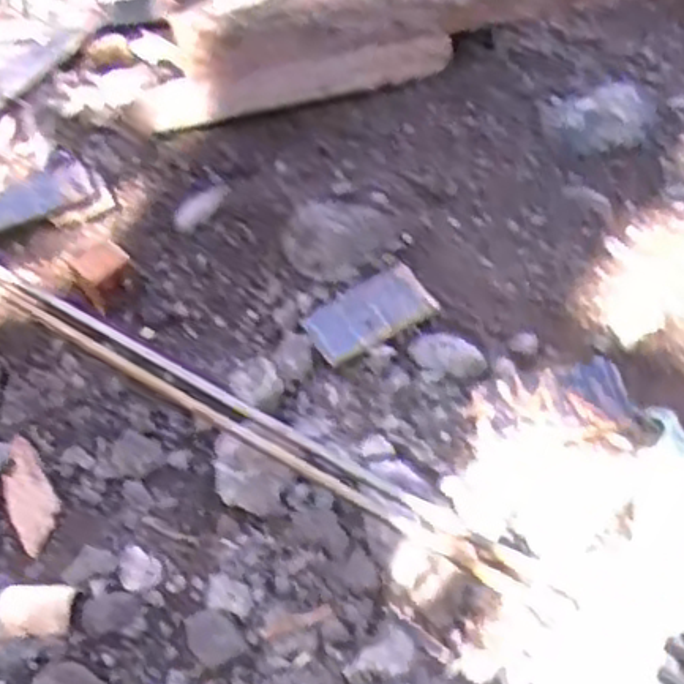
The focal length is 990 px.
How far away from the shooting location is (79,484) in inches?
31.83

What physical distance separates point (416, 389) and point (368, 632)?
0.22 m

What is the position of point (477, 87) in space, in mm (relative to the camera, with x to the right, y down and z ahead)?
(145, -272, 1103)

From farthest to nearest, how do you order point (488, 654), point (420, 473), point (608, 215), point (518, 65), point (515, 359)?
point (518, 65)
point (608, 215)
point (515, 359)
point (420, 473)
point (488, 654)

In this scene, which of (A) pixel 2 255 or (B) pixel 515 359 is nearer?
(B) pixel 515 359

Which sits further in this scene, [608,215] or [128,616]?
[608,215]

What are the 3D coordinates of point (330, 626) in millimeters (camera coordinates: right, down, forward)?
(-8, 204, 701)

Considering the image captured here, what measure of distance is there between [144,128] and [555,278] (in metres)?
0.44

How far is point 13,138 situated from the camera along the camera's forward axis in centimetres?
109.1

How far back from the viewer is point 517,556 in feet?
2.40

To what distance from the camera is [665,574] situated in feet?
2.41

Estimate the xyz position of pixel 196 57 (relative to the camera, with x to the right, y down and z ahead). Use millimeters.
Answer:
(-145, -281, 1007)

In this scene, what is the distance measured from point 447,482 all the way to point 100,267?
1.263 ft

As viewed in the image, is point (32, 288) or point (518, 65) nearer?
point (32, 288)

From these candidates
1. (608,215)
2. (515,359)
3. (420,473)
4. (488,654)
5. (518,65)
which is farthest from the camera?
(518,65)

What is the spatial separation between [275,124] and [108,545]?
1.670ft

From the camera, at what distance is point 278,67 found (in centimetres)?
104.5

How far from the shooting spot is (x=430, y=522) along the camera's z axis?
0.75 metres

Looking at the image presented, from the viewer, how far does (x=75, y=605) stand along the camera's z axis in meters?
0.71

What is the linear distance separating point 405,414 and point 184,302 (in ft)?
0.78

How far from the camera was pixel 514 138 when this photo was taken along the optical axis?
3.390ft

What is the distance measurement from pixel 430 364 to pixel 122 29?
0.64m

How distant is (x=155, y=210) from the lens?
99.8cm
